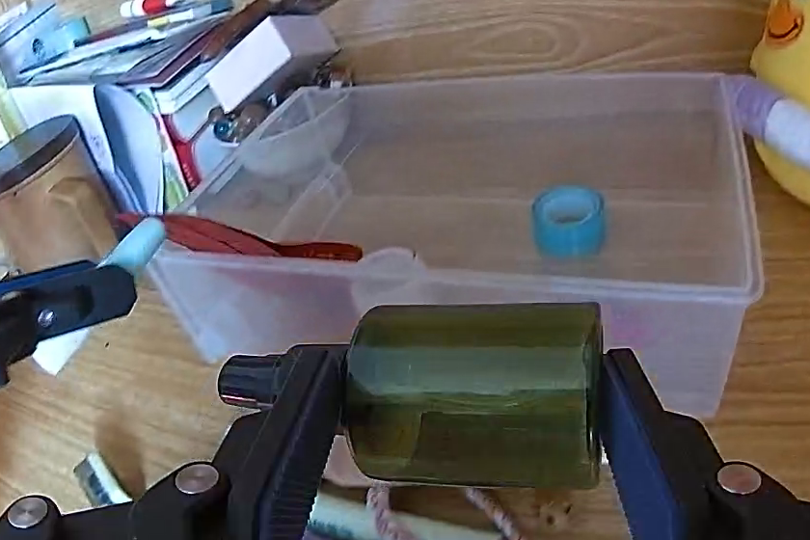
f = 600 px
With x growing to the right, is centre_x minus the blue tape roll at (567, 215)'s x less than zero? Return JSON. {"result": "yes"}
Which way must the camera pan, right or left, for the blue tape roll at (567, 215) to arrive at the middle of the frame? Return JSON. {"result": "right"}
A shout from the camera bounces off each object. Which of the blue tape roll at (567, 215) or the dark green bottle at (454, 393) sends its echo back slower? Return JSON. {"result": "the blue tape roll"}
